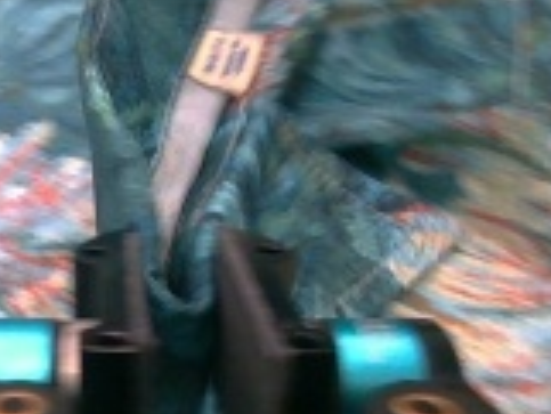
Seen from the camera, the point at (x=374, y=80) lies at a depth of 212 millimeters.
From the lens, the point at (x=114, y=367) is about 79 millimeters away.
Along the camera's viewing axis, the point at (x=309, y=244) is 169 millimeters out.
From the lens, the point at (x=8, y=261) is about 181 millimeters away.
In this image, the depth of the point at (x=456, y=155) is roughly 177 millimeters.
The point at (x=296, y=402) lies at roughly 81 millimeters from the camera.
